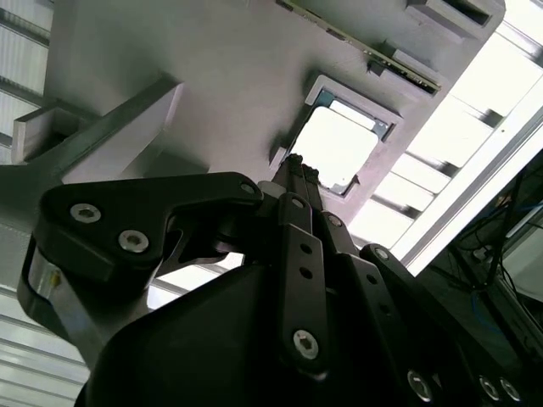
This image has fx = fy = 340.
- Estimate how far from the lens pixel (76,156) is.
1. 10.6 cm
2. 15.5 cm
- 1. 10.6 cm
- Which is at a greater distance from the camera, pixel (18,245) or pixel (512,265)?
1. pixel (18,245)
2. pixel (512,265)
- 2. pixel (512,265)
- Distance of pixel (117,65) from the lens?
1. 19.5 cm
2. 12.8 cm
- 1. 19.5 cm
